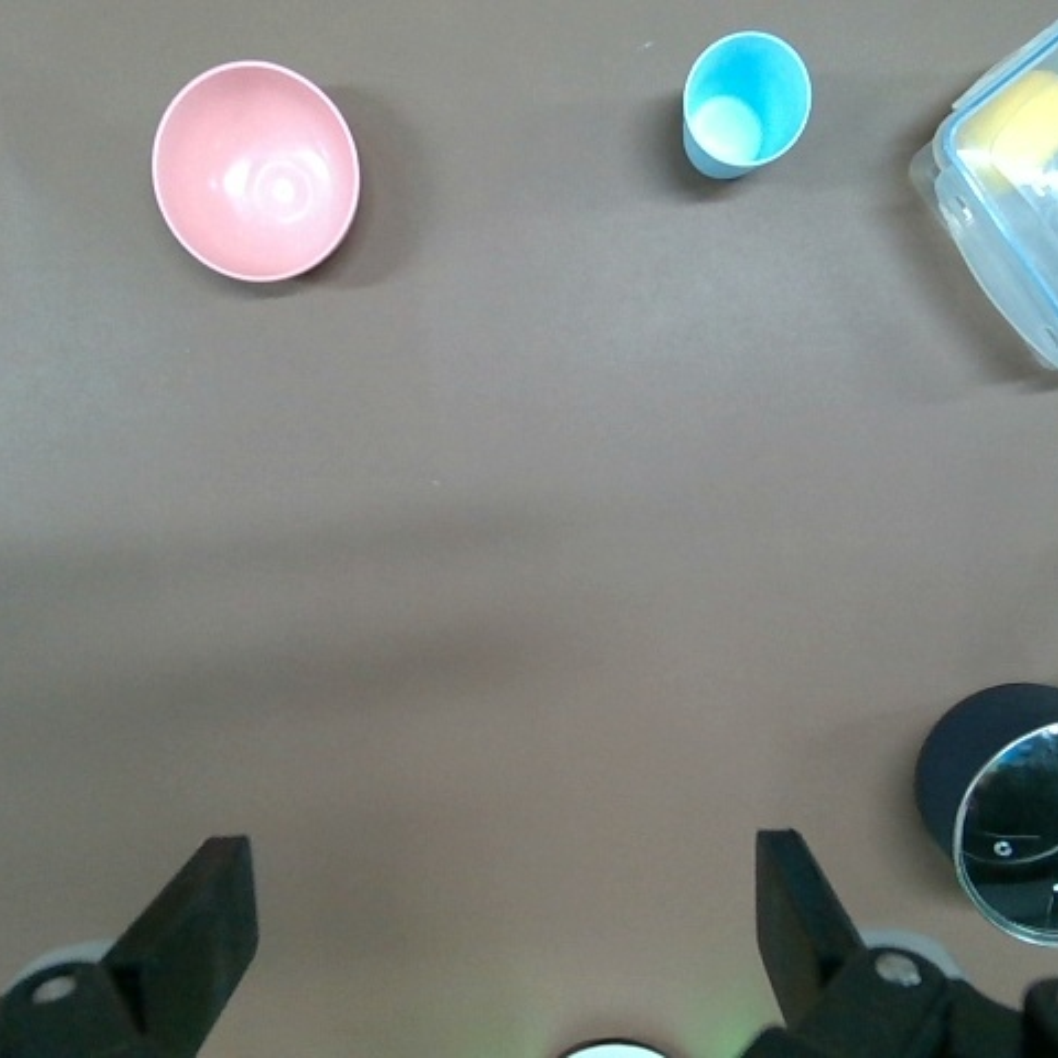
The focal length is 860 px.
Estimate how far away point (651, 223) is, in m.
0.596
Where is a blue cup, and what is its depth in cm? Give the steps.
Position in the image: (748, 93)
Edge pixels: (684, 104), (810, 104)
Span in pixels = 810 - 684 = 126 px
True span ≈ 8.3 cm
Depth = focal length * true span / span in pixels = 860 * 8.3 / 126 = 56.7 cm
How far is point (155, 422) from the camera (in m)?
0.626
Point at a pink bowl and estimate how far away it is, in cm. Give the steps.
Position in the image: (254, 144)
Edge pixels: (255, 62), (255, 281)
Span in pixels = 281 - 62 = 219 px
True span ≈ 13.5 cm
Depth = focal length * true span / span in pixels = 860 * 13.5 / 219 = 53.0 cm
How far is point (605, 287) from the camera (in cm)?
60.4
